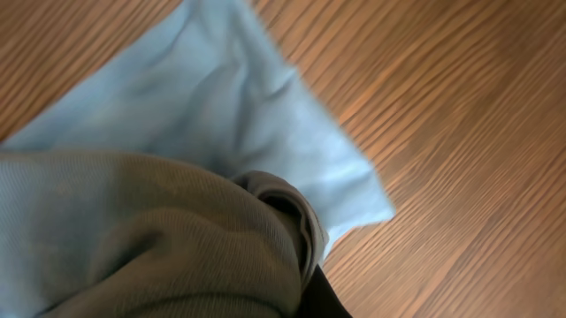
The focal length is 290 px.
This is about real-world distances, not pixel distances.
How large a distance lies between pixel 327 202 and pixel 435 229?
0.110 meters

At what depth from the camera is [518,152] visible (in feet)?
0.784

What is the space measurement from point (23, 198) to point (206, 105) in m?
0.101

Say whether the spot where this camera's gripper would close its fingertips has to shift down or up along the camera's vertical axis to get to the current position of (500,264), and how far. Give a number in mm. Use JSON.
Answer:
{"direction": "down", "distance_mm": 63}

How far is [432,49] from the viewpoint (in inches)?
8.16

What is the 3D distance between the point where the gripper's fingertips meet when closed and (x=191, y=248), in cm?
4.1

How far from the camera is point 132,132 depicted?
17.8 centimetres

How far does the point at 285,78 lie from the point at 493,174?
0.636 feet

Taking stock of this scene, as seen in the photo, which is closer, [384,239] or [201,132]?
[201,132]

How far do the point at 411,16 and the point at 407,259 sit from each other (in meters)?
0.191

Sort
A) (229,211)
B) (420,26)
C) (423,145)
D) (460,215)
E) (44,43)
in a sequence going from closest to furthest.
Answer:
(229,211)
(44,43)
(420,26)
(423,145)
(460,215)

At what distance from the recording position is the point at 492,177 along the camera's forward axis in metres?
0.240

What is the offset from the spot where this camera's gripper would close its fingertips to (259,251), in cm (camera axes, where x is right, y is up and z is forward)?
(-0.5, 1.3, -3.1)

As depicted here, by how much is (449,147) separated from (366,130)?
0.240 ft

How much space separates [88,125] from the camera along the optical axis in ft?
0.569

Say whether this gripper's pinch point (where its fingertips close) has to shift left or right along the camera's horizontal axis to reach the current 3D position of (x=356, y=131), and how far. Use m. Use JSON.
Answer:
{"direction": "right", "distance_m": 0.054}

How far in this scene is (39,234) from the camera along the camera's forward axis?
12.3 cm

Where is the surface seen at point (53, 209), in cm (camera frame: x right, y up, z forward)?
(-9.7, -2.1, 12.0)

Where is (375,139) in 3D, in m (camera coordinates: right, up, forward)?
(0.068, 0.015, 0.215)

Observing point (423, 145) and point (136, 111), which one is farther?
point (423, 145)

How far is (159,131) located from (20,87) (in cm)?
8.2

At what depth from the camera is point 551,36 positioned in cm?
22.1

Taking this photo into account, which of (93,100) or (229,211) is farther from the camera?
(93,100)

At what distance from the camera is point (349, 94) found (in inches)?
8.03

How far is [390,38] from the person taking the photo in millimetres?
200

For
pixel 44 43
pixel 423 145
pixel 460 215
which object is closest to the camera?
pixel 44 43

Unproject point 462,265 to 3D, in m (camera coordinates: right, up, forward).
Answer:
(0.159, -0.095, 0.254)
